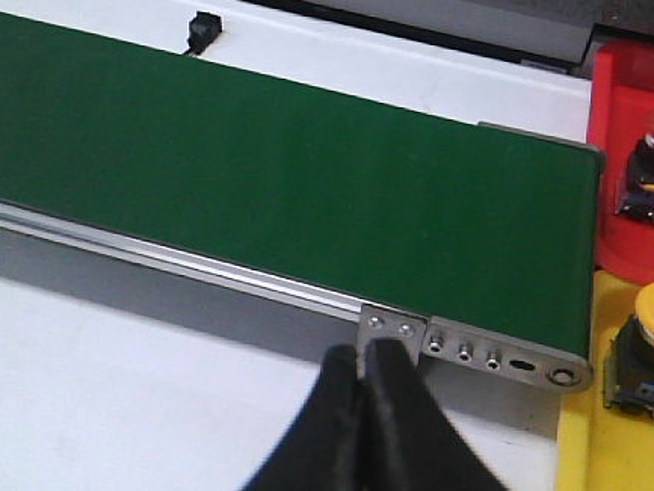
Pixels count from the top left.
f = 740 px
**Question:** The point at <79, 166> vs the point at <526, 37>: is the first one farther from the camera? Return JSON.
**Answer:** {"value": false}

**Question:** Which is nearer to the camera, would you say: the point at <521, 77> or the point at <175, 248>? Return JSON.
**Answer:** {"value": "point at <175, 248>"}

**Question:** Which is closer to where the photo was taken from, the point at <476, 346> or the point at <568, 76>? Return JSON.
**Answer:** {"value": "point at <476, 346>"}

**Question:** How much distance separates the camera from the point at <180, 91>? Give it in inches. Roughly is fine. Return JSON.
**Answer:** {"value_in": 18}

